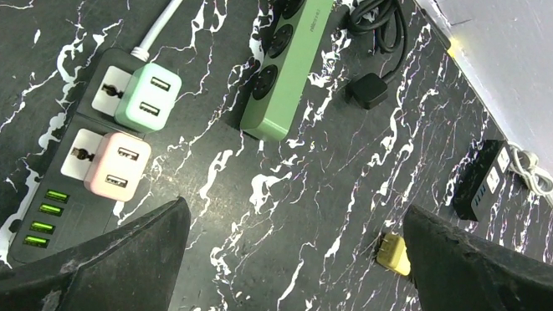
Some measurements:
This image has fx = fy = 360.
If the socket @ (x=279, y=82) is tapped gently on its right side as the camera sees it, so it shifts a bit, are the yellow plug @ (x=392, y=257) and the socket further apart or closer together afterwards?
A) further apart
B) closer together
A
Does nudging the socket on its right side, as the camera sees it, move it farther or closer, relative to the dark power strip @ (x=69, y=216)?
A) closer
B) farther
A
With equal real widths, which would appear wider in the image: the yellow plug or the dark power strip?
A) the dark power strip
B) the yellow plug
A
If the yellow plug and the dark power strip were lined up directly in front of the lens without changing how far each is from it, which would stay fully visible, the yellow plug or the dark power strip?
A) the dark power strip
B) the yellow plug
A
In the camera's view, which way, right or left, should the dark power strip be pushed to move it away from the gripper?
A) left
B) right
A
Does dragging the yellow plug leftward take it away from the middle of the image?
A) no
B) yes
A
